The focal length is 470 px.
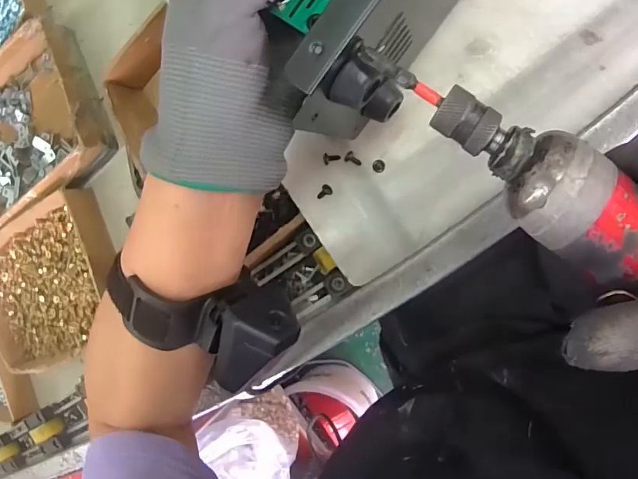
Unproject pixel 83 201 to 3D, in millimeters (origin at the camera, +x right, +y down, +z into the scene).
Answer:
(-235, -31, 429)

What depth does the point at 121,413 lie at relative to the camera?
9.96 inches

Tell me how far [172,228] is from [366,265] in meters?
0.136

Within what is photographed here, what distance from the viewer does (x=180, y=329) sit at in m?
0.233

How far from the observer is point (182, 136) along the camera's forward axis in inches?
7.03

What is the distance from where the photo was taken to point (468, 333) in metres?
0.324

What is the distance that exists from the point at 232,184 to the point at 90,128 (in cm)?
27.9

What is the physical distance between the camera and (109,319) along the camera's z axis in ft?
0.796

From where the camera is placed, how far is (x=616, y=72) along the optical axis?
0.236 meters

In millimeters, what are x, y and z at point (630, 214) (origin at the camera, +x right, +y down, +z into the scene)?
(109, -5, 140)

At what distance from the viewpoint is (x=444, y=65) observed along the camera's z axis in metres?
0.263

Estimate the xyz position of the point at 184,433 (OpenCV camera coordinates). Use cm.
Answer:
(-9.0, 13.3, 29.2)

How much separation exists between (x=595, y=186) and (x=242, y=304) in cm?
15.8

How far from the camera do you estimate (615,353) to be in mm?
129

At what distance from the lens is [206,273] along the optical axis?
0.740 ft
